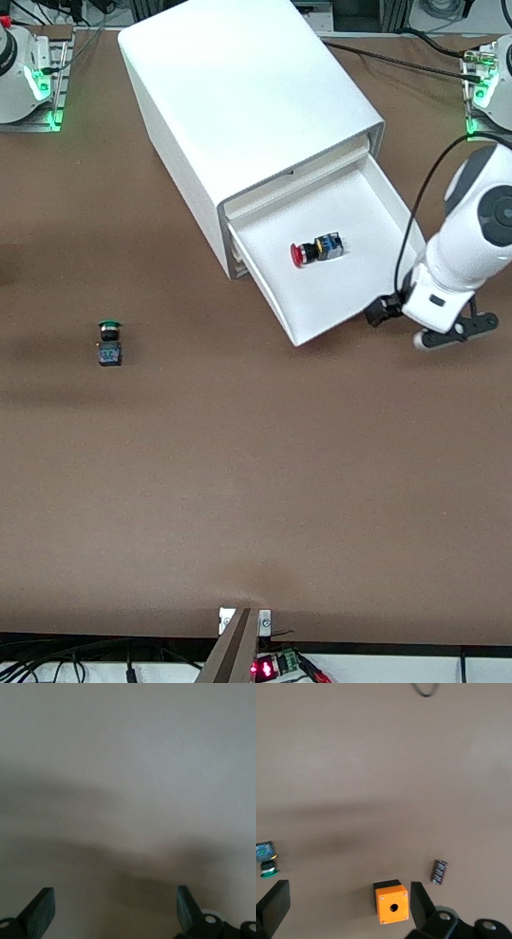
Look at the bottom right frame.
Work out how far left or right the orange box at x=392, y=902 is from the claw. Tell me briefly.

Roughly 7.8 cm to the right.

What's the forward offset of the orange box at x=392, y=902 from the fingertips along the tool axis? Tell me briefly.

Around 31.0 cm to go.

